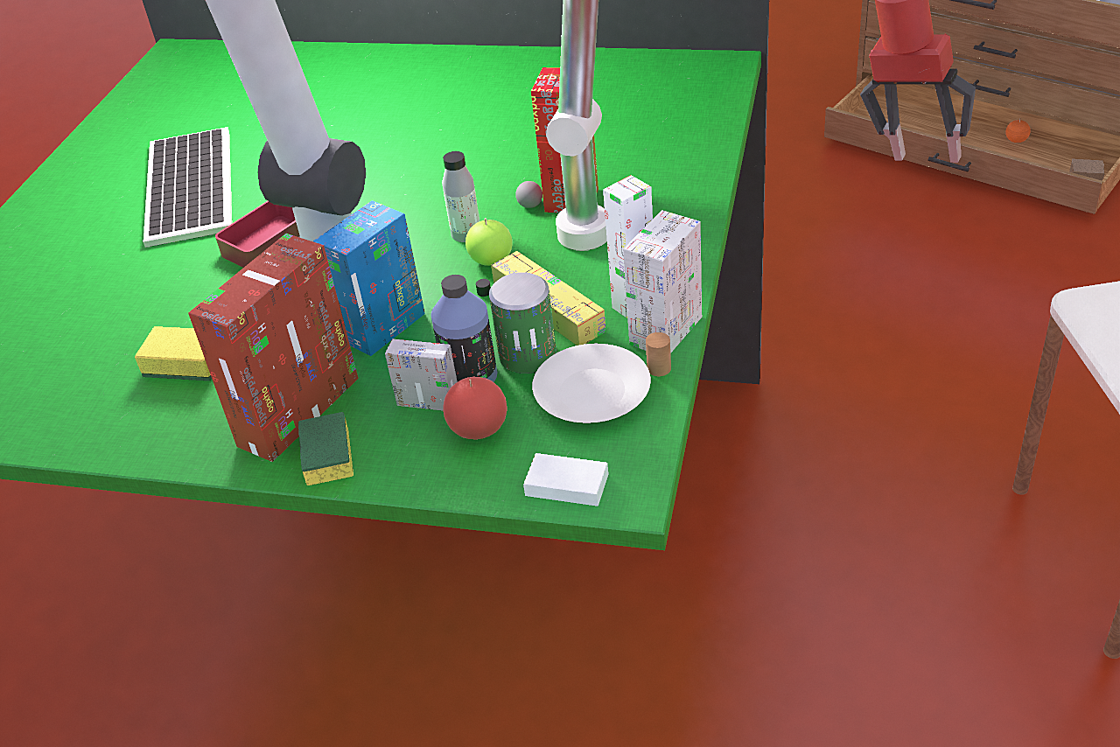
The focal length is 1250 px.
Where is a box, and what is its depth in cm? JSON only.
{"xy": [663, 279], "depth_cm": 149.4}
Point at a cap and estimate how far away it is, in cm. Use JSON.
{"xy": [483, 287], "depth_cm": 169.3}
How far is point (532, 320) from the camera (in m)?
1.52
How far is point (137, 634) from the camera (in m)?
2.30
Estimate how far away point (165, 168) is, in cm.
200.3
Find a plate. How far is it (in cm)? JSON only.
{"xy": [591, 383], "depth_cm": 154.6}
